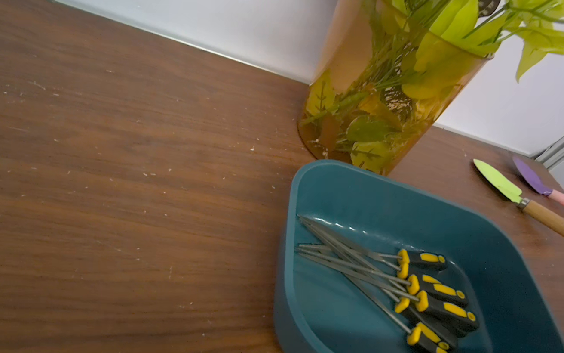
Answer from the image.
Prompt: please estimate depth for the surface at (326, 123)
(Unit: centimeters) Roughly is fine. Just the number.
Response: 35

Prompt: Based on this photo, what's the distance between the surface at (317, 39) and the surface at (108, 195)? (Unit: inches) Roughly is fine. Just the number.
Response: 14

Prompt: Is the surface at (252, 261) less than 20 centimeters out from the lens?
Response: No

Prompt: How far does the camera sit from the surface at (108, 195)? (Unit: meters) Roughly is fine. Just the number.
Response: 0.24

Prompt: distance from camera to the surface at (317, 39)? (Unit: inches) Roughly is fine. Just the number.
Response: 18

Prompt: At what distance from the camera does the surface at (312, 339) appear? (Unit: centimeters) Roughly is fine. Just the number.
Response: 15

